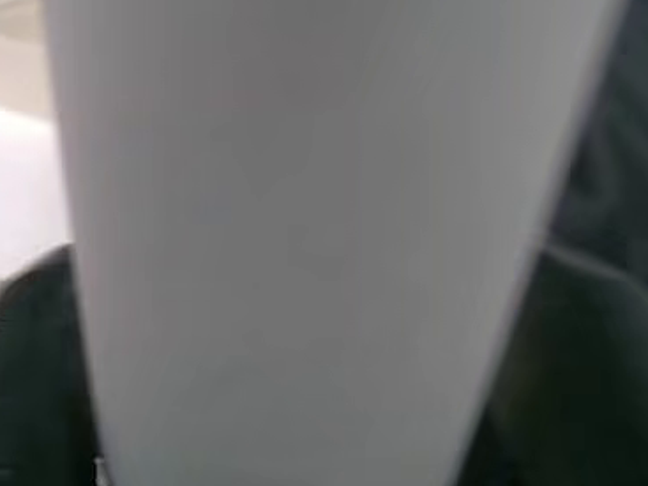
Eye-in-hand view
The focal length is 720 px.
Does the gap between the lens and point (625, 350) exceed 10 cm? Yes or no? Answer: No.
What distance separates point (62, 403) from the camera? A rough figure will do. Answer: 0.06 m.
